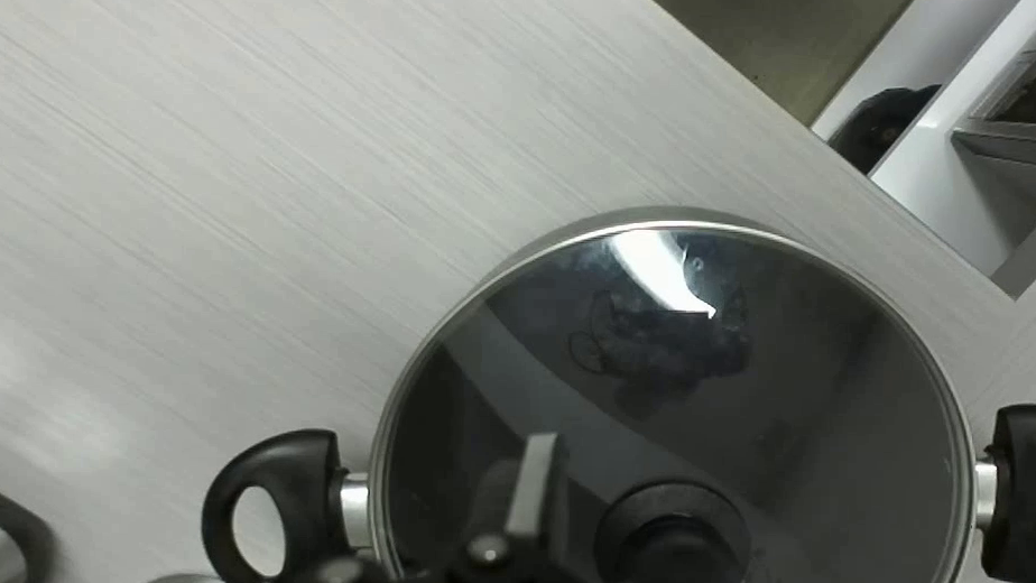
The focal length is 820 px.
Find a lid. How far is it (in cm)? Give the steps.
Position in the image: (729, 378)
Opposite edges: (415, 357), (970, 477)
Size in the image = sqrt((970 - 415)**2 + (477 - 357)**2) = 568 px
Physical size ~ 22.7 cm
Depth = focal length * physical size / size in the image = 820 * 22.7 / 568 = 32.8 cm
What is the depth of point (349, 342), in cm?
43.0
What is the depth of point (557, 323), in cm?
32.6
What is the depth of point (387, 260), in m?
0.415
